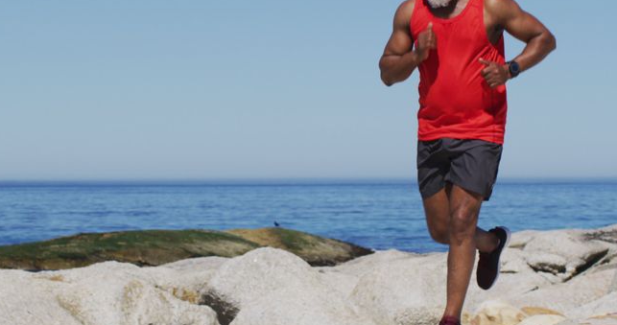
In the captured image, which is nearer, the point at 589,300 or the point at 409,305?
the point at 409,305

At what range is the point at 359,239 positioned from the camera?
53.0m

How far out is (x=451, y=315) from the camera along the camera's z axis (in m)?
6.64

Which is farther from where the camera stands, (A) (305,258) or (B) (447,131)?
(A) (305,258)

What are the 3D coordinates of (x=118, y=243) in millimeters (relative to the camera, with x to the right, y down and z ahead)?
(-5032, 2140, 28329)

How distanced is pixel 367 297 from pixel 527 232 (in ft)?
41.8

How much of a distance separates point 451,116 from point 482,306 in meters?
5.03

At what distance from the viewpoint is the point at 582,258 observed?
18698 mm

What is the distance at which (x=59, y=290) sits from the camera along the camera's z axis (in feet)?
40.1

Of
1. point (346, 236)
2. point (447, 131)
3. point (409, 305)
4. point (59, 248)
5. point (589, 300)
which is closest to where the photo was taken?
point (447, 131)

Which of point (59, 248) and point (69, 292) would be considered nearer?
point (69, 292)

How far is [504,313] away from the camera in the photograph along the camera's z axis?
10938mm

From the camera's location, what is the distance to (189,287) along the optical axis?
514 inches

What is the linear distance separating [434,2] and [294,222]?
64707 millimetres

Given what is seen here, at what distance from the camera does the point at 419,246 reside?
155ft

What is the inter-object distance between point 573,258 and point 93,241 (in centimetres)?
1415

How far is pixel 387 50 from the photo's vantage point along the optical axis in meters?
6.75

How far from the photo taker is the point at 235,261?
12561mm

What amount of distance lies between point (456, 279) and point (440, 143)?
0.86 m

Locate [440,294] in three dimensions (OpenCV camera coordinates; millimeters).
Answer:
(1412, 1417, 11675)

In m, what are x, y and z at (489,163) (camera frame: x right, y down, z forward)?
(1.07, 0.01, 6.48)

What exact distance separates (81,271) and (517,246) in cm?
1073

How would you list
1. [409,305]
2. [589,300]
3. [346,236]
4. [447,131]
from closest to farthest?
[447,131] < [409,305] < [589,300] < [346,236]
